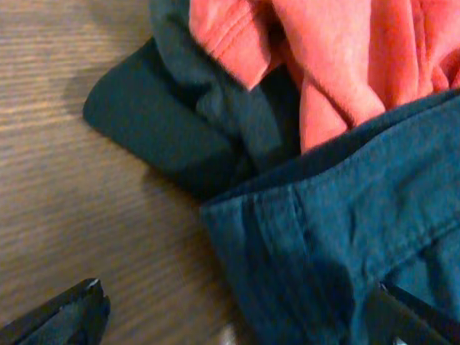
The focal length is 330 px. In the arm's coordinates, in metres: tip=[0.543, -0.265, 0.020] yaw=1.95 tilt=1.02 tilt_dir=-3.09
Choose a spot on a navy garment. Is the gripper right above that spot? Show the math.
Navy garment: pixel (415, 205)
Going straight down, the gripper lands at: (198, 309)
Gap right in the picture ≈ 0.055 m
Gap up in the picture ≈ 0.030 m
Picture right, in the arm's axes = (cos(yaw), sin(yaw)) = (cos(1.95), sin(1.95)) = (-0.370, 0.929)
Picture up, in the arm's axes = (-sin(yaw), cos(yaw)) = (-0.929, -0.370)
Move = gap right × picture right + gap up × picture up = 0.055 × (-0.370, 0.929) + 0.030 × (-0.929, -0.370) = (-0.048, 0.040) m
New position = tip + move = (0.543, -0.265) + (-0.048, 0.040) = (0.495, -0.225) m
Length of the move = √((-0.048)² + 0.040²) = 0.062 m
Lined up (within 0.02 m)? 0.062 ≥ 0.02, so no
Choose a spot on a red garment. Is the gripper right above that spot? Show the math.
Red garment: pixel (373, 53)
Going straight down, the gripper lands at: (198, 309)
Gap right in the picture ≈ 0.044 m
Gap up in the picture ≈ 0.091 m
Picture right, in the arm's axes = (cos(yaw), sin(yaw)) = (cos(1.95), sin(1.95)) = (-0.370, 0.929)
Picture up, in the arm's axes = (-sin(yaw), cos(yaw)) = (-0.929, -0.370)
Move = gap right × picture right + gap up × picture up = 0.044 × (-0.370, 0.929) + 0.091 × (-0.929, -0.370) = (-0.101, 0.007) m
New position = tip + move = (0.543, -0.265) + (-0.101, 0.007) = (0.442, -0.258) m
Length of the move = √((-0.101)² + 0.007²) = 0.101 m
Lined up (within 0.02 m)? 0.101 ≥ 0.02, so no
